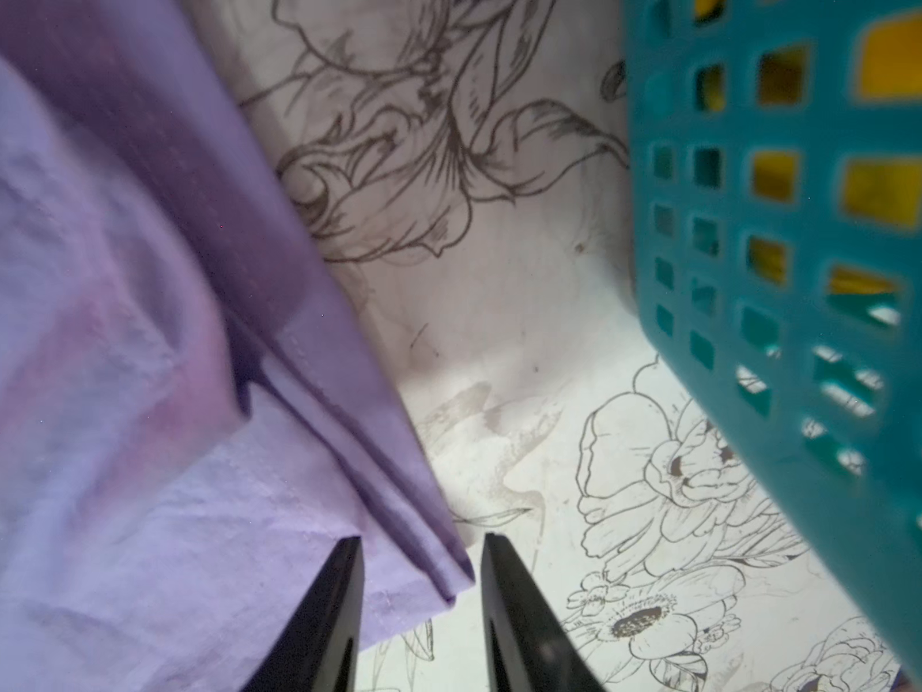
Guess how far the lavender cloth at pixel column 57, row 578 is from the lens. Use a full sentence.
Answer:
The distance between the lens and the lavender cloth is 10 centimetres.
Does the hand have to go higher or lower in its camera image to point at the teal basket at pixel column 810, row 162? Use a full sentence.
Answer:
To point right at the teal basket, the image-frame shift for the gripper is up.
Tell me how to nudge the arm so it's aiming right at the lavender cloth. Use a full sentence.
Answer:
Lining up the fingers on the lavender cloth means moving them 9 centimetres left and 0 centimetres down.
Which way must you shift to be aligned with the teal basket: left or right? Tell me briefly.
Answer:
The teal basket lies to the gripper's right.
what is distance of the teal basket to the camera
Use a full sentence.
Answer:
Along the camera's viewing axis, the teal basket is 4 centimetres out.
